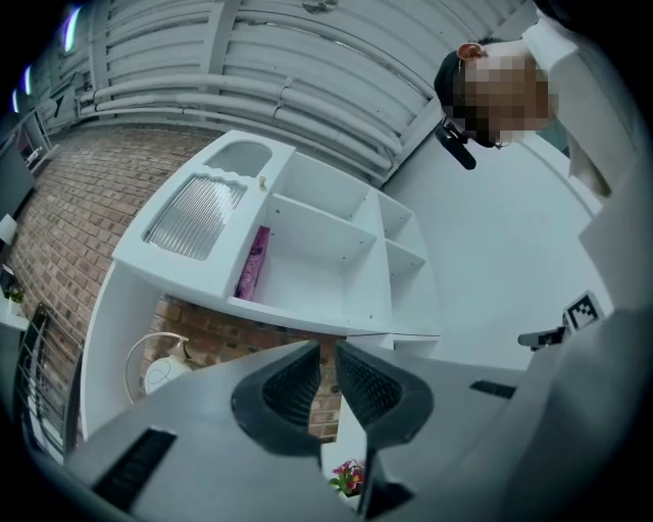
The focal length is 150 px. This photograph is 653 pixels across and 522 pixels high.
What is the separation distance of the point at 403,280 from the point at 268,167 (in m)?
0.769

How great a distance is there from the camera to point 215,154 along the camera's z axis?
39.7cm

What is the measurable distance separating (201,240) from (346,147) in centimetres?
123.1

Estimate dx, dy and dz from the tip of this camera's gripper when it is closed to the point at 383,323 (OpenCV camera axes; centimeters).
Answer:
(15.3, 11.8, 29.2)

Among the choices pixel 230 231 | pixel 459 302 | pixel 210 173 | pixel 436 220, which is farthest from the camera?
pixel 436 220

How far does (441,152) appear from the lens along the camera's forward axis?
33.78 inches

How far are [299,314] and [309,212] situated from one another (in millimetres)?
317

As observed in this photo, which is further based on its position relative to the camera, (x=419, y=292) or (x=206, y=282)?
(x=419, y=292)

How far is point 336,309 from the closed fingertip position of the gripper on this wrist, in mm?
537

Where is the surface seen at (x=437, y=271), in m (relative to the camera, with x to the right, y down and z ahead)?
(0.633, 0.049, 0.764)

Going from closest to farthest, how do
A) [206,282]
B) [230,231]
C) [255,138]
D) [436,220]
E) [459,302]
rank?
[206,282] < [230,231] < [255,138] < [459,302] < [436,220]

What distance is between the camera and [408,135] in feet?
3.511

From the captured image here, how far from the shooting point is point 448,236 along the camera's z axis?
0.743 metres

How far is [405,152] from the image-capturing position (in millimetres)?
1143

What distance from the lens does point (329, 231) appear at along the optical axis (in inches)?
21.61

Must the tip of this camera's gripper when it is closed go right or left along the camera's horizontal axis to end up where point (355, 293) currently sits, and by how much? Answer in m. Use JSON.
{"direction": "right", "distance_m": 0.106}

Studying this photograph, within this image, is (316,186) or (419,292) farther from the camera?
(316,186)

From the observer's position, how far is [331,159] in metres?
1.208

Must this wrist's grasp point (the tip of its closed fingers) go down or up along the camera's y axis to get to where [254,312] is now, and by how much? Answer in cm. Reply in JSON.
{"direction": "down", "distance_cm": 5.7}

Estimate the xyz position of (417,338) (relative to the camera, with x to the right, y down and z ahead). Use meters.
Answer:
(0.296, 0.246, 0.424)

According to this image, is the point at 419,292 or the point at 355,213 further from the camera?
the point at 355,213

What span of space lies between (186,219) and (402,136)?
1.794 metres

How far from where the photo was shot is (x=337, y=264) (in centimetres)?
72.3

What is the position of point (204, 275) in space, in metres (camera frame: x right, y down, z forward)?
(-0.236, 0.025, 0.253)

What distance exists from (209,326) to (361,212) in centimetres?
81.4

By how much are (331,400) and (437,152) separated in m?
1.728

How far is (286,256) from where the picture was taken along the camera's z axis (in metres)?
0.636
